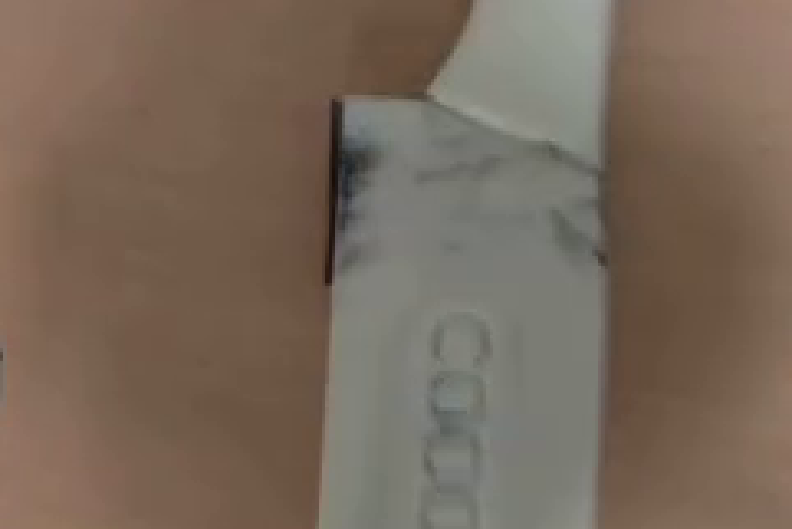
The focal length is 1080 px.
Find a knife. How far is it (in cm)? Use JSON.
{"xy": [461, 182], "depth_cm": 18.7}
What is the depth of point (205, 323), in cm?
20.0
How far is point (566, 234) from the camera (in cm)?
18.8
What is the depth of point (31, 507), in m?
0.196
